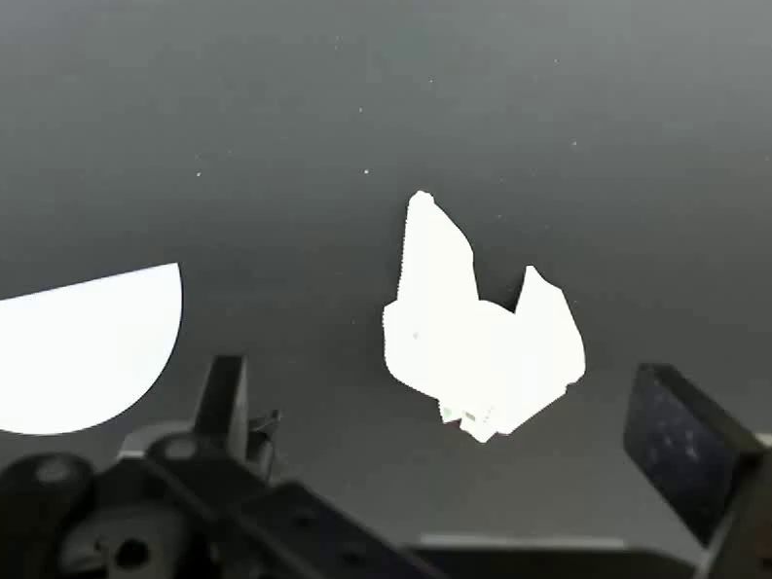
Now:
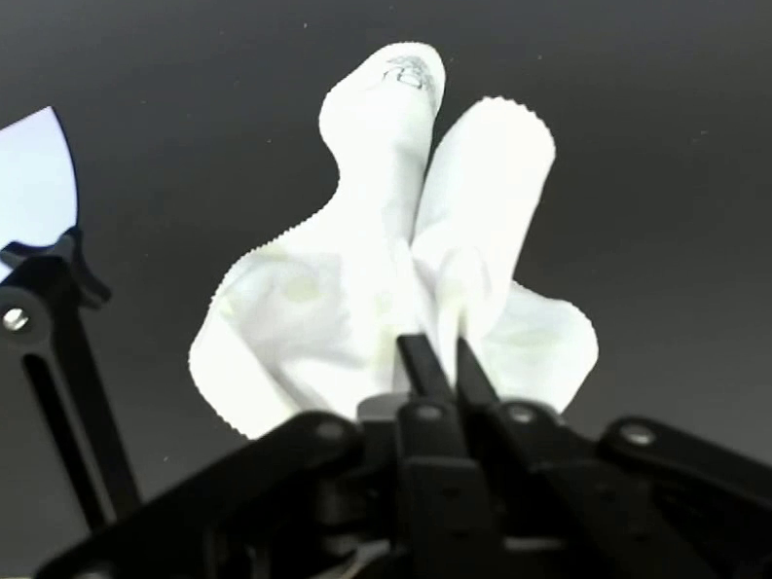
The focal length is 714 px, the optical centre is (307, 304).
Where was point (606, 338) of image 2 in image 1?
hidden
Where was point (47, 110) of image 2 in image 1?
[172, 265]
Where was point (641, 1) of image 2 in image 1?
[655, 276]
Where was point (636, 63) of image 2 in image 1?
[645, 319]
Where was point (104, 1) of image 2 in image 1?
[247, 195]
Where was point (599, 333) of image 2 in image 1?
hidden
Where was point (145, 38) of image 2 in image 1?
[272, 228]
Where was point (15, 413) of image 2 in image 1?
hidden
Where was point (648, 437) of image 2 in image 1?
on the gripper
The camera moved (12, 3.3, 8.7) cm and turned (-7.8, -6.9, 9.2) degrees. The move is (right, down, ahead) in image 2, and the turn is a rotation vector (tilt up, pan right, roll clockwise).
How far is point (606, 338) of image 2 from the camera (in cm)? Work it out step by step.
Match in image 1: hidden, so can't triangulate
Depth by eye ≈ 48.8 cm
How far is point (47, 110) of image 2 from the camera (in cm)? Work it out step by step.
Match in image 1: (172, 265)
Lens distortion: small
With the camera's turn undone = (172, 265) rotated by (7.8, 6.9, -9.2) degrees = (246, 183)
Disparity in x = 246 - 47 = 199 px
Pixels from centre = 246 - 307 = -61 px
Depth = (focal length * move right - pixels from centre * move ahead) / disparity = (714 * 12 - (-61) * 8.7) / 199 = (8568 - (-530.7)) / 199 = 9098.7 / 199 = 45.7 cm
